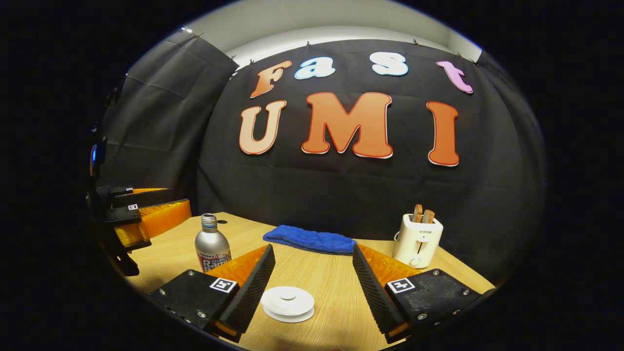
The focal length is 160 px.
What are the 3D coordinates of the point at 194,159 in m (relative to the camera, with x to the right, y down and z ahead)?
(-0.707, -0.137, 0.725)

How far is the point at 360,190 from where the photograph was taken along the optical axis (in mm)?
571

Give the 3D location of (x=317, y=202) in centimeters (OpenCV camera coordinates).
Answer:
(1.7, 10.8, 63.4)

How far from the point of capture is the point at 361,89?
539mm

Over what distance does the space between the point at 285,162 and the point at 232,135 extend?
395 mm

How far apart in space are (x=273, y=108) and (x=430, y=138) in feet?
2.35

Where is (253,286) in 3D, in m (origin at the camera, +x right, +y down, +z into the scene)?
(-0.040, 0.081, 0.074)

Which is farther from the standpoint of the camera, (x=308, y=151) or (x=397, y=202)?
(x=308, y=151)

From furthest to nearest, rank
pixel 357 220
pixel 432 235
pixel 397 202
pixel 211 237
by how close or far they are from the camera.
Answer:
pixel 357 220
pixel 397 202
pixel 432 235
pixel 211 237

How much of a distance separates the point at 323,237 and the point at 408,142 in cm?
51.5

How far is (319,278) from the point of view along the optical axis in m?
0.32

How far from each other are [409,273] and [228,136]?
0.97 m

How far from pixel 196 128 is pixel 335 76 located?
849 mm

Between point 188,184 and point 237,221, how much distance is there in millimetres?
403

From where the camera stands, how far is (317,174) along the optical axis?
626mm

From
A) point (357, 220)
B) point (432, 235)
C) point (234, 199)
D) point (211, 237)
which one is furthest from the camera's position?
point (234, 199)

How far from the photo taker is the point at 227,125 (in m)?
0.79

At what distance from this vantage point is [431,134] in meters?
0.44

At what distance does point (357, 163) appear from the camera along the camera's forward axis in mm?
568

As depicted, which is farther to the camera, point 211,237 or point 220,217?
point 220,217

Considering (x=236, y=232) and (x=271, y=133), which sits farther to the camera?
(x=271, y=133)

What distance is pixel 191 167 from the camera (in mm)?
708

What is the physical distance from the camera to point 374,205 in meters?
0.56
